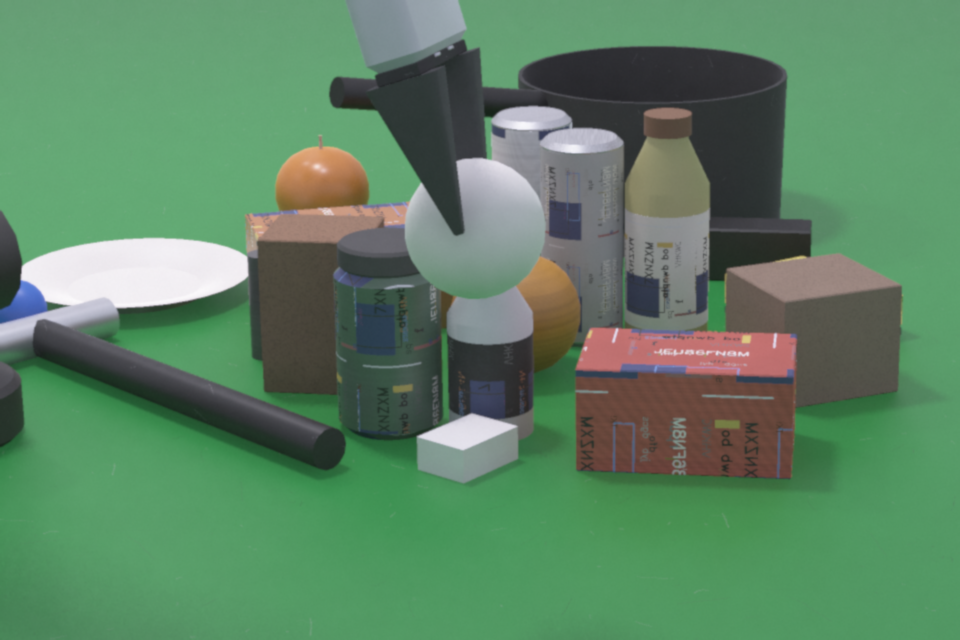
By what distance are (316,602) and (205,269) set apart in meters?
0.560

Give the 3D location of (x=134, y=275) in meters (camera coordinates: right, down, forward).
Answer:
(-0.244, -0.031, 1.741)

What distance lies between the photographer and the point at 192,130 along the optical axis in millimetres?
2172

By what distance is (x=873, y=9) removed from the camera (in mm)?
2653

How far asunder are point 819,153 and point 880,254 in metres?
0.298

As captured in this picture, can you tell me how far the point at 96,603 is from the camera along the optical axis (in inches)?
48.13

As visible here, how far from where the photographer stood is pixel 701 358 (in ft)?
4.515

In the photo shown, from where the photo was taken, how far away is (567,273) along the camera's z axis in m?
1.571

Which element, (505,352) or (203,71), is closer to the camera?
(505,352)

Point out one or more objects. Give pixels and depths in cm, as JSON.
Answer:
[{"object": "bottle", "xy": [667, 229], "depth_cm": 154.8}, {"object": "plate", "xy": [137, 273], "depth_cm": 174.6}]

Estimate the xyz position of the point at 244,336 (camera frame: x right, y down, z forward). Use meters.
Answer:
(-0.155, 0.011, 1.620)

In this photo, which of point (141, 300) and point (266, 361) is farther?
point (141, 300)

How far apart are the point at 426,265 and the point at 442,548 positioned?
0.194 meters

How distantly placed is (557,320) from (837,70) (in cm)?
94.1

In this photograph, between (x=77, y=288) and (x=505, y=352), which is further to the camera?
(x=77, y=288)

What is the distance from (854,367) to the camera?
148.1cm

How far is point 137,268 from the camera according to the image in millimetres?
1758

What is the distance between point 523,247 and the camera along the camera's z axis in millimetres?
1146
